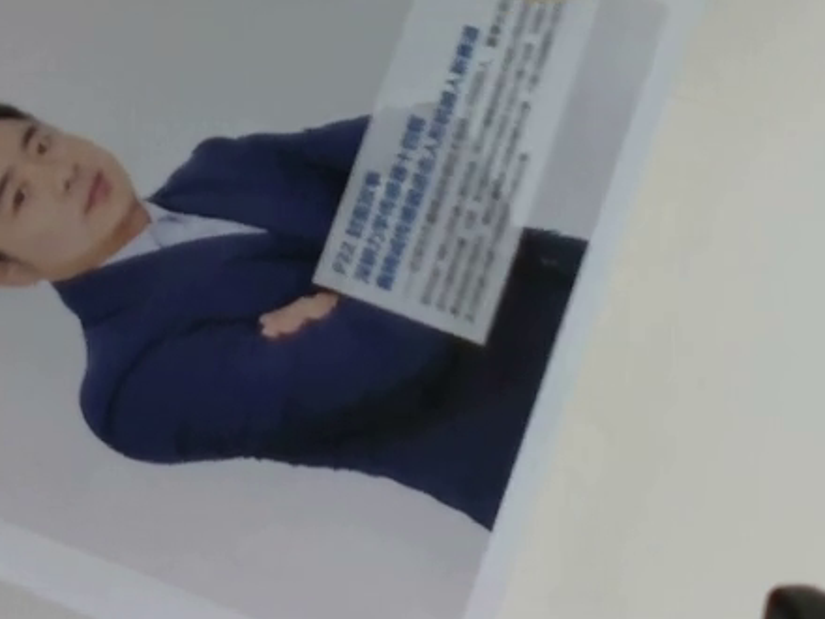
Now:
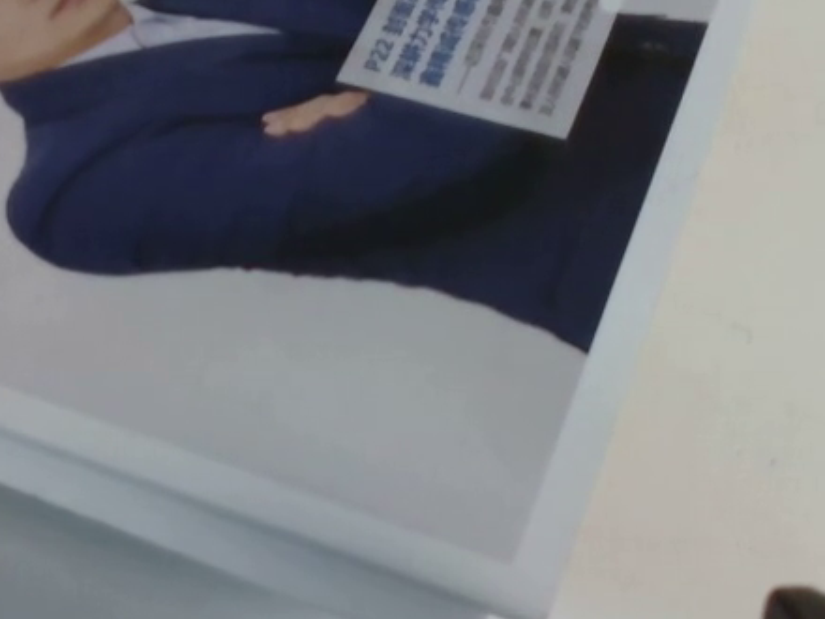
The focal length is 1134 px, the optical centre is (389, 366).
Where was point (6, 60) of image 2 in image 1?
[56, 260]
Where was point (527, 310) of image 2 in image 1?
[451, 491]
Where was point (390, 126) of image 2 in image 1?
[355, 329]
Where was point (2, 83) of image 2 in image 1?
[57, 283]
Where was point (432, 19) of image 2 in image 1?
[383, 224]
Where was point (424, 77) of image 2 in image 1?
[379, 281]
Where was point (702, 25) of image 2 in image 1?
[584, 242]
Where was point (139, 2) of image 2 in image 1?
[154, 200]
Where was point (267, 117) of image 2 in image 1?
[263, 319]
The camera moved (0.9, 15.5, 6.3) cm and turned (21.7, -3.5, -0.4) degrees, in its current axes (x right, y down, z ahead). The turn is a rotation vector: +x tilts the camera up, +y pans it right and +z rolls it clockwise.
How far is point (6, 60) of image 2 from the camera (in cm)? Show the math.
Same point in image 1: (56, 260)
Lens distortion: small
With the camera's turn undone = (56, 260) rotated by (-21.7, 3.5, 0.4) degrees = (119, 695)
Shift in y = 695 - 60 = 635 px
Pixels from centre = 695 - 366 = 329 px
Depth = (focal length * move down - pixels from centre * move ahead) / shift = (1134 * 15.5 - 329 * 6.3) / 635 = (17577 - 2072.7) / 635 = 15504.3 / 635 = 24.4 cm
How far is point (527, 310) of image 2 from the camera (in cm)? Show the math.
Same point in image 1: (451, 491)
Lens distortion: small
With the camera's turn undone = (451, 491) rotated by (-21.7, 3.5, 0.4) degrees = (531, 972)
Shift in y = 972 - 310 = 662 px
Pixels from centre = 972 - 366 = 606 px
Depth = (focal length * move down - pixels from centre * move ahead) / shift = (1134 * 15.5 - 606 * 6.3) / 662 = (17577 - 3817.8) / 662 = 13759.2 / 662 = 20.8 cm
